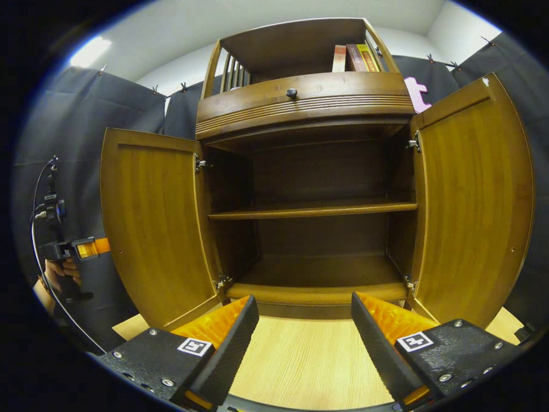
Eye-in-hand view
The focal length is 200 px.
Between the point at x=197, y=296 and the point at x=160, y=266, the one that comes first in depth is the point at x=160, y=266.
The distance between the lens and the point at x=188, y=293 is 439 mm.
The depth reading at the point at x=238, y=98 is 463 mm.
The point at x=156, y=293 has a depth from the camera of 350 mm.
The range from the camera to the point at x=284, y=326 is 493 mm.
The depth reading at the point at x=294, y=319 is 528 mm.
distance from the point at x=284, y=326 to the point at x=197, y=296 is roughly 273 mm
